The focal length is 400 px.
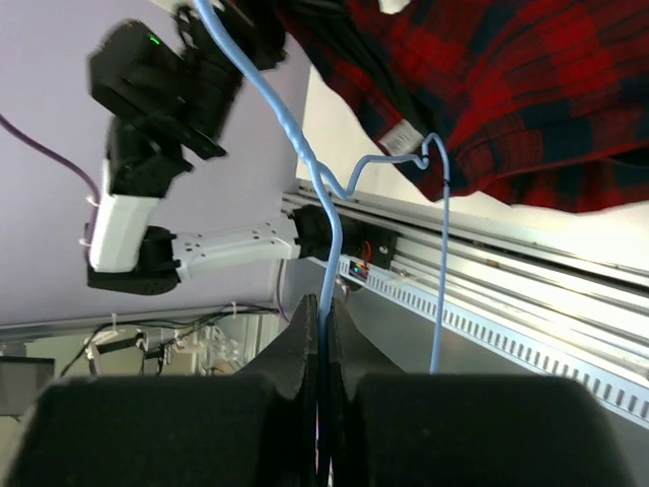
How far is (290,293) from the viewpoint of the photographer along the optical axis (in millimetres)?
972

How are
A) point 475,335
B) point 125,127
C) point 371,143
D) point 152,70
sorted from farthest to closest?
point 371,143, point 475,335, point 125,127, point 152,70

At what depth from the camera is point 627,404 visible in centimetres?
41.2

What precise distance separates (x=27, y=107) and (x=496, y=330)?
83.3cm

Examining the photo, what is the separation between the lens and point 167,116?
1.124 ft

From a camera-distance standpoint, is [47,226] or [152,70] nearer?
[152,70]

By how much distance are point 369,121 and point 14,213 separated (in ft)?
2.222

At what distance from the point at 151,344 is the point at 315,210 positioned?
23.99 inches

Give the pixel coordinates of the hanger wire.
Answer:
[294, 134]

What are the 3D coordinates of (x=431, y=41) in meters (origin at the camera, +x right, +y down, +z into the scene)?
(0.115, -0.231, 0.441)

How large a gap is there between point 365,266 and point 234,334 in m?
0.616

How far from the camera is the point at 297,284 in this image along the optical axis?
94.5 centimetres

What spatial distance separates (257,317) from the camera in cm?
109.0

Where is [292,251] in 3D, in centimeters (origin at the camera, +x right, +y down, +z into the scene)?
(-5.6, 0.5, 62.1)

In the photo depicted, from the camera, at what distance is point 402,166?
18.82 inches

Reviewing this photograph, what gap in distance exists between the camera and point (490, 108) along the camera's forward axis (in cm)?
34.4

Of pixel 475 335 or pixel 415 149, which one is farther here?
pixel 475 335

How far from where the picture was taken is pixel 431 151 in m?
0.456
